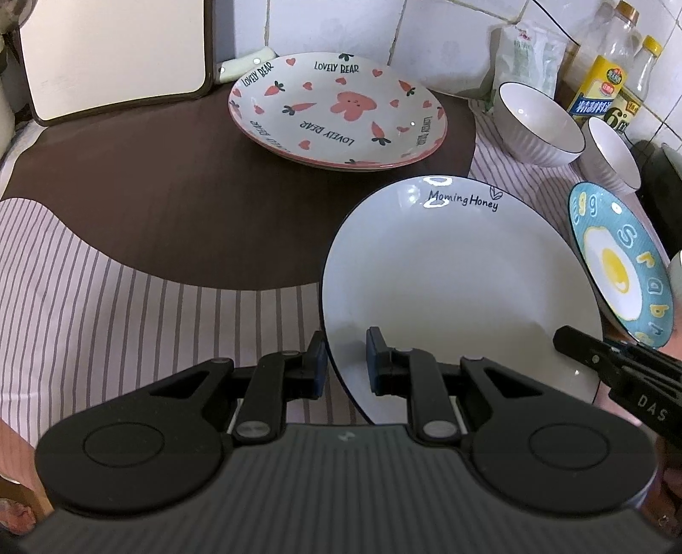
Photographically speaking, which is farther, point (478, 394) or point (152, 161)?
point (152, 161)

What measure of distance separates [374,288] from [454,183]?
0.325 ft

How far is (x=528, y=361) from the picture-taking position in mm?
173

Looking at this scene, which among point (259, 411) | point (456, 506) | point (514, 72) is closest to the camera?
point (456, 506)

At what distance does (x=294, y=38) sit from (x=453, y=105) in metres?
0.203

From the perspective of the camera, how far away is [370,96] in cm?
30.1

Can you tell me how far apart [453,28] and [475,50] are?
4.4 cm

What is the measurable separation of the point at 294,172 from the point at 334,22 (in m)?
0.196

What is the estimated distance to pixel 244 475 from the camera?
4.7 centimetres

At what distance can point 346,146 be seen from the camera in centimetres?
25.8

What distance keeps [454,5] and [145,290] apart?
40.3 centimetres

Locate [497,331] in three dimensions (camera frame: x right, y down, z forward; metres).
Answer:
(0.102, 0.042, 0.186)

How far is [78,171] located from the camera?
0.211 metres

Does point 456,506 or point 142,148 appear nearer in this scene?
point 456,506

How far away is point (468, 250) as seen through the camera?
0.671ft

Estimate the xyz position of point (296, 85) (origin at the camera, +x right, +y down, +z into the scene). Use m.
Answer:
(-0.045, -0.186, 0.289)

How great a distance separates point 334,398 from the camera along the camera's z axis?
16.4 centimetres

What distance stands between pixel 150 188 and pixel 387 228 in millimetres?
184

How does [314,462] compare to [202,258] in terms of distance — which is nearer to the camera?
[314,462]

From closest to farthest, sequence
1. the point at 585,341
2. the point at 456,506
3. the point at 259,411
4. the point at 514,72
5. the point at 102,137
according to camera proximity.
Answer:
the point at 456,506 → the point at 259,411 → the point at 585,341 → the point at 102,137 → the point at 514,72

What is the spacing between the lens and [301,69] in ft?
0.947

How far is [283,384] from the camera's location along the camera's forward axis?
81mm

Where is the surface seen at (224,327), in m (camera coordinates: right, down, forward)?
(-0.067, 0.036, 0.175)
